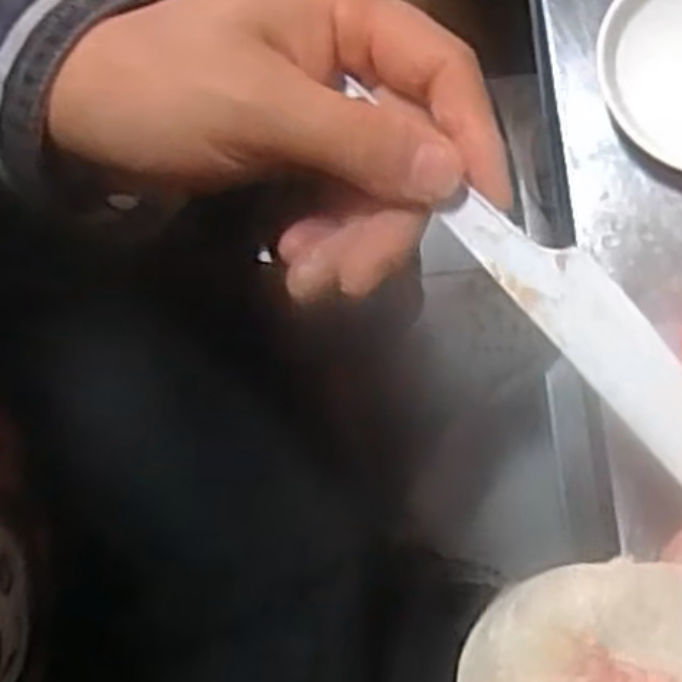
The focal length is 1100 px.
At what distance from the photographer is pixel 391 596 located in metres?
0.507

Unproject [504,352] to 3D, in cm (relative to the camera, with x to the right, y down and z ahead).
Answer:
(14.3, 0.9, 96.5)

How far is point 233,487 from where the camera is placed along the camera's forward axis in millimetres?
526

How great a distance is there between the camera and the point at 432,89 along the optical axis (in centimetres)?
30.6

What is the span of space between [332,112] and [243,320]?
27.2 cm

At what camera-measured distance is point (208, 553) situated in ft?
1.678

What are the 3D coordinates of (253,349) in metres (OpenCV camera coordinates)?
(-0.043, 0.003, 0.554)

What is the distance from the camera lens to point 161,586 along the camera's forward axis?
0.503m

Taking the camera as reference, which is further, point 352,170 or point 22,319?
point 22,319

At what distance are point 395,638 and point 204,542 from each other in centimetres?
9.4

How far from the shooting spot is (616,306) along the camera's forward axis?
0.302 metres

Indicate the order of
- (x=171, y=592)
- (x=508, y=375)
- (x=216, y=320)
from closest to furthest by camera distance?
(x=171, y=592) < (x=216, y=320) < (x=508, y=375)

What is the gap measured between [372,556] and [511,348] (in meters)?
0.478

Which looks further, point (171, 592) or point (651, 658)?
point (171, 592)

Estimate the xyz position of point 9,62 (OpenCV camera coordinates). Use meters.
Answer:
(-0.095, -0.080, 0.316)

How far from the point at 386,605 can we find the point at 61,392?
0.177m

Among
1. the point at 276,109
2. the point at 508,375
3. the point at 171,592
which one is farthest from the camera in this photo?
the point at 508,375

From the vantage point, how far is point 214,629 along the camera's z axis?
0.498m

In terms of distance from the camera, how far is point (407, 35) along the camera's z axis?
30.3 centimetres

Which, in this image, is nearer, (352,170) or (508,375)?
(352,170)

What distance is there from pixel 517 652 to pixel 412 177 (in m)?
0.139

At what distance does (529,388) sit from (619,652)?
25.93 inches

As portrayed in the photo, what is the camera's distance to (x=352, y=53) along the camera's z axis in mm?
307
